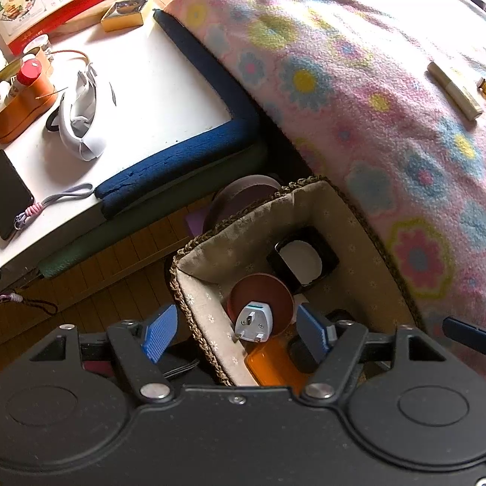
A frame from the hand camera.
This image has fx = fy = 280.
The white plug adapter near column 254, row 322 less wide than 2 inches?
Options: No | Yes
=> Yes
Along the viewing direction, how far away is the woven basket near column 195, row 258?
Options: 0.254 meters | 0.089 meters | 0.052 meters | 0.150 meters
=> 0.254 meters
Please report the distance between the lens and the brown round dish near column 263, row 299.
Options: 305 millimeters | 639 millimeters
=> 305 millimeters
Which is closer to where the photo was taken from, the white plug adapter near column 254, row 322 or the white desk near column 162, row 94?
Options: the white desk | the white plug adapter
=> the white plug adapter
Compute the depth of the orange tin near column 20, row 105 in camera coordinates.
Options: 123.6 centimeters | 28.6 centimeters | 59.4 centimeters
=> 28.6 centimeters
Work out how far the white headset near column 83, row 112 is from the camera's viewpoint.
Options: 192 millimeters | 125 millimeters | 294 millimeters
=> 294 millimeters
